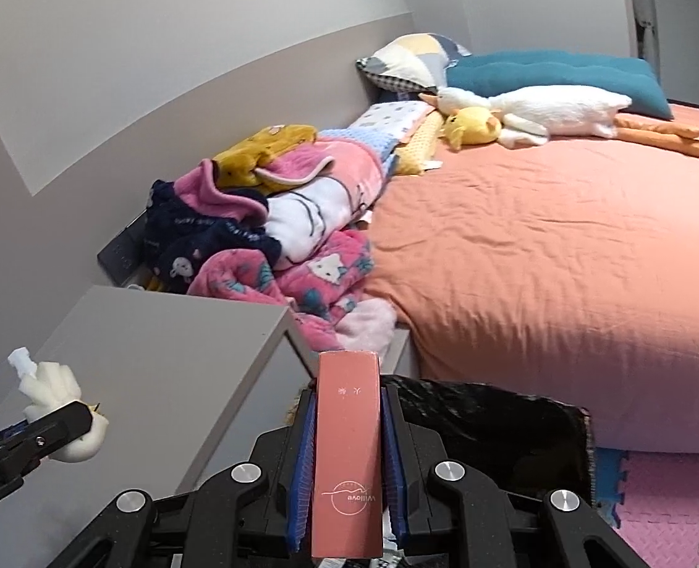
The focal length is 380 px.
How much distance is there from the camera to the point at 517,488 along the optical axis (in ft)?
1.300

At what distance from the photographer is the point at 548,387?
663 mm

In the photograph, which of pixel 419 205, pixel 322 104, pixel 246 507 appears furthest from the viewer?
pixel 322 104

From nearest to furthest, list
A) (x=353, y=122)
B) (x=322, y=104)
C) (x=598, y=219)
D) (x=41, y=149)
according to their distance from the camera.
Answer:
(x=41, y=149), (x=598, y=219), (x=322, y=104), (x=353, y=122)

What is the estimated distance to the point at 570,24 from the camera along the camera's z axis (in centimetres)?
174.0

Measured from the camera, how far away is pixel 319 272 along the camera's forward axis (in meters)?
0.716

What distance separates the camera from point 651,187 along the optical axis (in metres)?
0.790

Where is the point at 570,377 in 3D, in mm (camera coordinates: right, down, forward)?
(431, 177, 632)

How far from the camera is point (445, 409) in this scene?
1.215 ft

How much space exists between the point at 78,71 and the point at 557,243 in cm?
107.7

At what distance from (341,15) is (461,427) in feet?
5.512

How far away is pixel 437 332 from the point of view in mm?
732

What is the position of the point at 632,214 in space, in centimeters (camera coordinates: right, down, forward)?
(70.7, -18.7, 74.5)

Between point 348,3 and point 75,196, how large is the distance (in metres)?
1.518

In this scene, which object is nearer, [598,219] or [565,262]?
[565,262]

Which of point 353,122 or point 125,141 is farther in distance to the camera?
point 353,122

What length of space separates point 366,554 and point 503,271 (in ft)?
2.452

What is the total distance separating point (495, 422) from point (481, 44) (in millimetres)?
2624

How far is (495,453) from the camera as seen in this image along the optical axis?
1.212ft

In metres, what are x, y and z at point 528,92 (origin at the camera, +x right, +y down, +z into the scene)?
(0.664, -0.725, 1.174)

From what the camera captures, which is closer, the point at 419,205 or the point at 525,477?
the point at 525,477

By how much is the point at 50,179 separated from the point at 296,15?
40.93 inches

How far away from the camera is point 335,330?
693 mm
